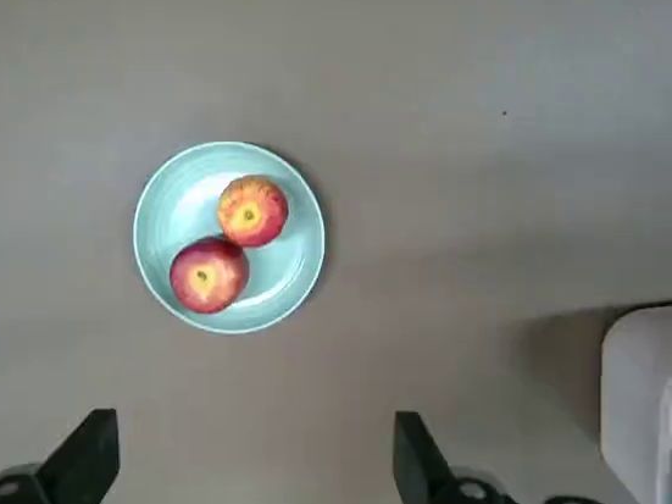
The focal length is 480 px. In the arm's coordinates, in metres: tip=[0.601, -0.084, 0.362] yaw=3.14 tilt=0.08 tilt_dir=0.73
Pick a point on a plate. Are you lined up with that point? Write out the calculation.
Plate: at (289, 271)
Going straight down, the gripper lands at: (301, 254)
Gap right in the image ~ -0.012 m
Gap up in the image ~ -0.019 m
Image right, in the arm's axes = (cos(yaw), sin(yaw)) = (cos(3.14), sin(3.14)) = (-1.000, 0.002)
Image up, in the arm's axes = (-sin(yaw), cos(yaw)) = (-0.002, -1.000)
Move = gap right * image right + gap up * image up = -0.012 * (-1.000, 0.002) + (-0.019) * (-0.002, -1.000) = (0.012, 0.019) m
New position = tip + move = (0.601, -0.084) + (0.012, 0.019) = (0.613, -0.065) m
Distance to move = sqrt(0.012**2 + 0.019**2) = 0.022 m
Lined up (within 0.02 m)? 0.022 >= 0.02, so no
